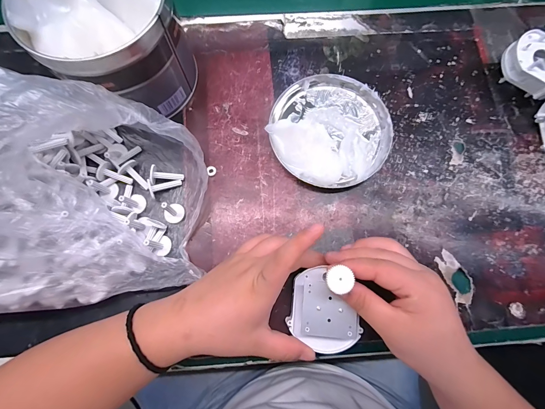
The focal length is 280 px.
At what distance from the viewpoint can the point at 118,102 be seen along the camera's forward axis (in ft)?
0.75

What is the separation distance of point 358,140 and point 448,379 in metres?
0.22

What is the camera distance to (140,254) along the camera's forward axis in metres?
0.25

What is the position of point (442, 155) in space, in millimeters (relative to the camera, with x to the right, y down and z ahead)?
(185, -53, 303)

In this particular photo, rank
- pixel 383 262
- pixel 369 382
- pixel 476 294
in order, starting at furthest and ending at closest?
pixel 369 382 > pixel 476 294 > pixel 383 262

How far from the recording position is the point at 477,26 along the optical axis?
13.44 inches

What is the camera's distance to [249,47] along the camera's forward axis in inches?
13.04

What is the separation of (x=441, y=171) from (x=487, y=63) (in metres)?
0.16

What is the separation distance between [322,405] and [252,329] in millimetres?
182

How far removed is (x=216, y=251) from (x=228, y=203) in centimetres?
5.0

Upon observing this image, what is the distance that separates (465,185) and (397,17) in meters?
0.22

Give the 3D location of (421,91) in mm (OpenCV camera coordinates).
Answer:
(171, -130, 320)

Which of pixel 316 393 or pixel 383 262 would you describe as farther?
pixel 316 393

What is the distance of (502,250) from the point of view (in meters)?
0.28

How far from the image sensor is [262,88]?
0.32 metres

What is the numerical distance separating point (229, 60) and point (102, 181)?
195 millimetres

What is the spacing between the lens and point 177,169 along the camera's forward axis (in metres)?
0.29

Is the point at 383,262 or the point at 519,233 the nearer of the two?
the point at 383,262

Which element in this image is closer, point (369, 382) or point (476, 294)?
point (476, 294)

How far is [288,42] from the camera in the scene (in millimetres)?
334

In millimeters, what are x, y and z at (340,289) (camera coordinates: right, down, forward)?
(49, 62, 202)

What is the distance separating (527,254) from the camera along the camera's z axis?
0.28 m

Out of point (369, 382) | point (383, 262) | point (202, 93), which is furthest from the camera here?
point (369, 382)
